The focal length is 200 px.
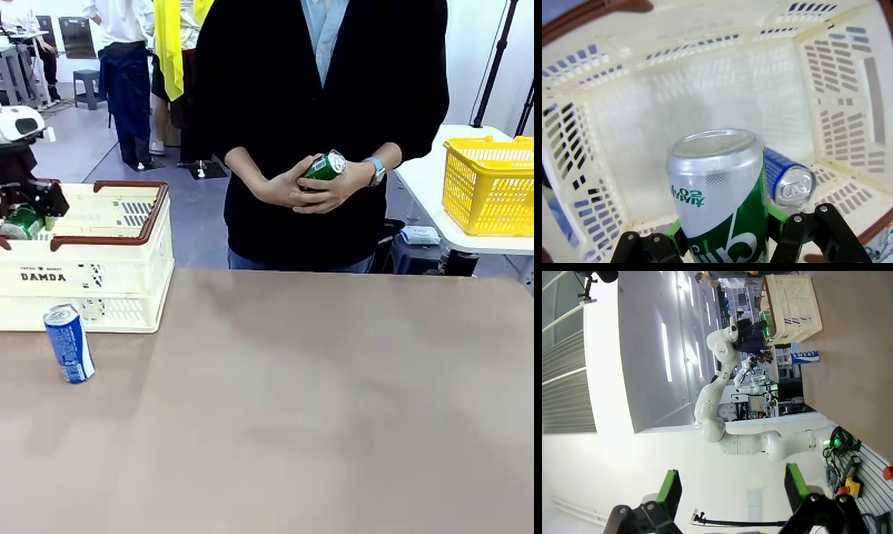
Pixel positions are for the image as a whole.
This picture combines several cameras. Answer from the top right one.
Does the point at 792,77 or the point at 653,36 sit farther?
the point at 792,77

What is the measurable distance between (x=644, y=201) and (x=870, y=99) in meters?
0.36

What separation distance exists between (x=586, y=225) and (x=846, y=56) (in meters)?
0.38

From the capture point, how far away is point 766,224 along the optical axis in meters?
0.11

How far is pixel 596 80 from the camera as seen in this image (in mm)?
223

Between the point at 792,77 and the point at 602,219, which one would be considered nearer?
the point at 602,219

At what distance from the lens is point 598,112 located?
262 mm

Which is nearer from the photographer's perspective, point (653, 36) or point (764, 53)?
point (653, 36)

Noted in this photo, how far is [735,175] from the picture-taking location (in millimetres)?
88

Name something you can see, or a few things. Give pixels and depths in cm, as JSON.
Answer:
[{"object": "green can", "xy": [718, 192], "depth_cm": 8.8}, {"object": "blue can", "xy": [792, 184], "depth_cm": 19.7}]

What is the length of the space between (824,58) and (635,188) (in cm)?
35.5

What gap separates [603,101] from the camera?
10.24 inches

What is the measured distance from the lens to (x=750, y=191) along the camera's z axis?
93 mm

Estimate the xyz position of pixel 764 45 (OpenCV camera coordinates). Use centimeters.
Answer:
(6.9, -15.5, 28.9)

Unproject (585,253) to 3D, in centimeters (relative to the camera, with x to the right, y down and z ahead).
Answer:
(-14.4, 11.8, 15.1)

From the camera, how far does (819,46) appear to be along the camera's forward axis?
247 millimetres

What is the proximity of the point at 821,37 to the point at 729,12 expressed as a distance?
0.556 feet

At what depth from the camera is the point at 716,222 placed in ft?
0.30
